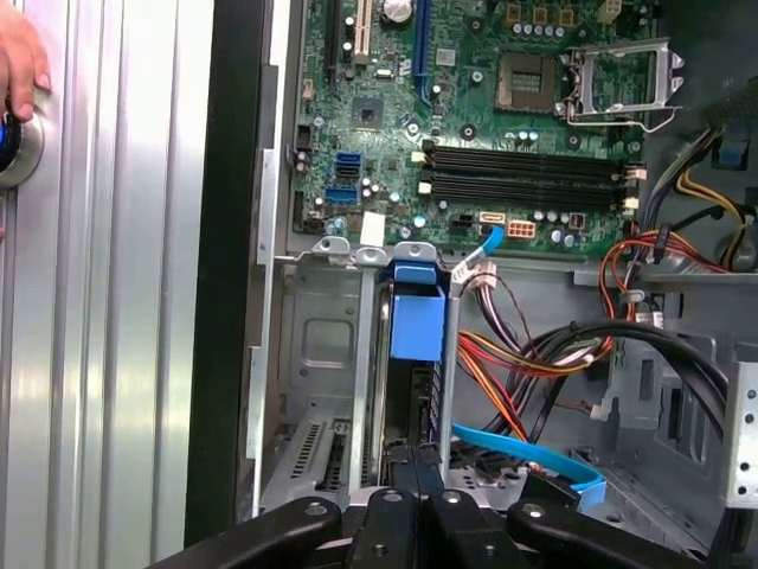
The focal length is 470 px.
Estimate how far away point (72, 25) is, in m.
0.338
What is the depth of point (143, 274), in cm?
34.5
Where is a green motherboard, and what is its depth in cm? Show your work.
Pixel: (385, 117)
Edges: (298, 108), (640, 129)
Span in the image = √((640 − 298)² + (129 − 108)²) = 343 px
Actual span ≈ 24.0 cm
Depth = focal length × actual span ÷ span in the image = 470 × 24.0 ÷ 343 = 32.9 cm
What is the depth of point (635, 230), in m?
0.320
